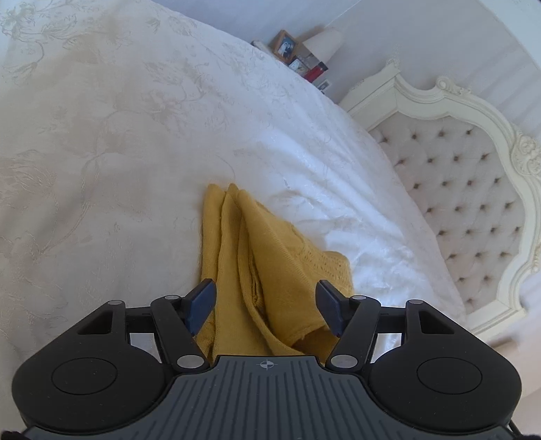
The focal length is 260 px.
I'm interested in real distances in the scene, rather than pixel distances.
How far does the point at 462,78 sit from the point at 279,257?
5.394ft

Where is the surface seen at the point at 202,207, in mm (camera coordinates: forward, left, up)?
(243, 65, 12)

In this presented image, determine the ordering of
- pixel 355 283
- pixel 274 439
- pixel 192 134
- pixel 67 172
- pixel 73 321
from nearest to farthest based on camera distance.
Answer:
pixel 274 439 < pixel 73 321 < pixel 67 172 < pixel 192 134 < pixel 355 283

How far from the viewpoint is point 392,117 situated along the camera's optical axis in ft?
4.31

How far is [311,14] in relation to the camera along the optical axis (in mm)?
1274

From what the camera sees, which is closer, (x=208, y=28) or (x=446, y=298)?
(x=208, y=28)

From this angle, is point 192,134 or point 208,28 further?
point 208,28

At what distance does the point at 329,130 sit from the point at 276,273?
0.63 meters

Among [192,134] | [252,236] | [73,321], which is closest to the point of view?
[73,321]

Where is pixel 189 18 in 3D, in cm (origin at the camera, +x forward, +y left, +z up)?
(40.3, 16.9, 42.7)

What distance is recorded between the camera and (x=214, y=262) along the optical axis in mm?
213

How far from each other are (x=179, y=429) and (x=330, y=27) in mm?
1883

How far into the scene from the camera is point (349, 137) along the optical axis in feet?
3.00

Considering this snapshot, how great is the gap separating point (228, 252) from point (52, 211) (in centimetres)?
15.0

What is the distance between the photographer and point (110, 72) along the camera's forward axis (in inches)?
8.43

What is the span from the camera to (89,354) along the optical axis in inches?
2.10

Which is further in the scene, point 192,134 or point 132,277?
point 192,134

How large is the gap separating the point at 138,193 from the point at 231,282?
0.352 ft

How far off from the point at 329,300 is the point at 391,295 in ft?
1.62

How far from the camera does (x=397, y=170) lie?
52.87 inches

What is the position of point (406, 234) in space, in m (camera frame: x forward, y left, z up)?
(0.827, -0.481, -0.049)

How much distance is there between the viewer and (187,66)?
0.33 metres

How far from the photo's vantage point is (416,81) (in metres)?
1.22
